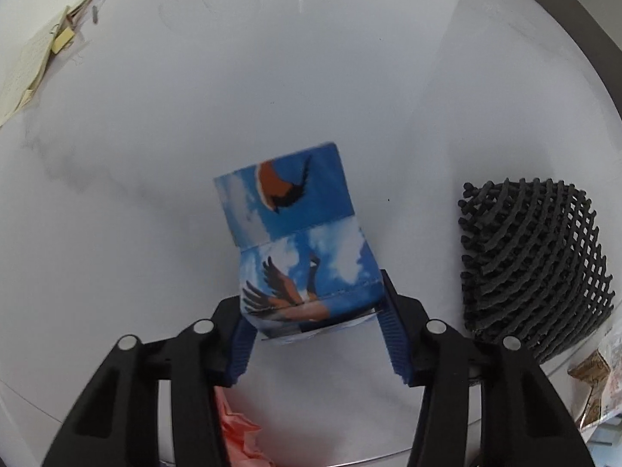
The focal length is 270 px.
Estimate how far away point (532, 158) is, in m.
0.143
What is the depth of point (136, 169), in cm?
14.2
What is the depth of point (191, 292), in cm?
12.2
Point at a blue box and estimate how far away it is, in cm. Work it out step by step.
Location: (299, 244)
Edges: (269, 160), (322, 330)
Apparent span = √((322 - 269)² + (330 - 160)²) = 178 px
Physical span ≈ 6.5 cm
Distance = focal length · physical span / apparent span = 270 · 6.5 / 178 = 9.9 cm
